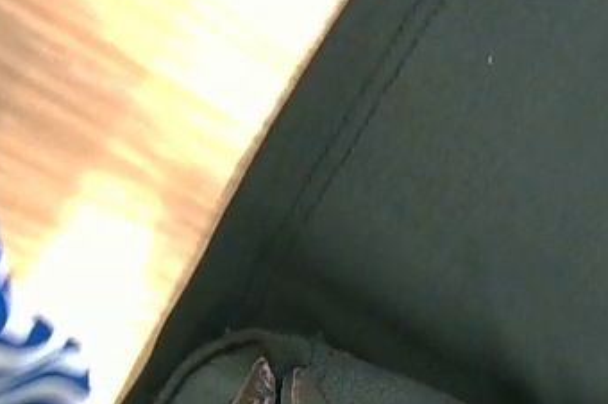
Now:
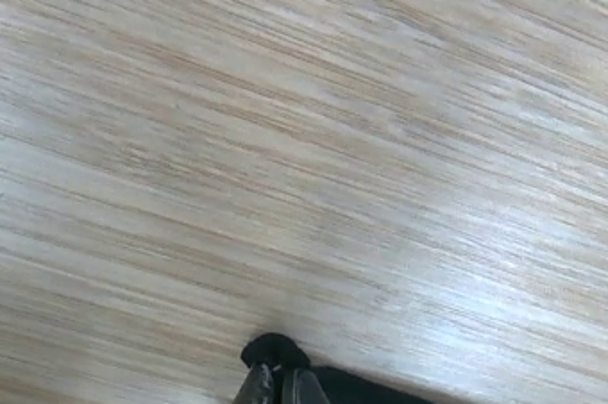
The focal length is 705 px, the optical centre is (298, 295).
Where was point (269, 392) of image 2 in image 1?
on the gripper
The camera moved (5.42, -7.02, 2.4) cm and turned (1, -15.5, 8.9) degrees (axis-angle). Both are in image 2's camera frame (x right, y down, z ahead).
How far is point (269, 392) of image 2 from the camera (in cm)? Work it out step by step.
In image 1: it moves with the camera, so can't triangulate
Depth ≈ 13.1 cm
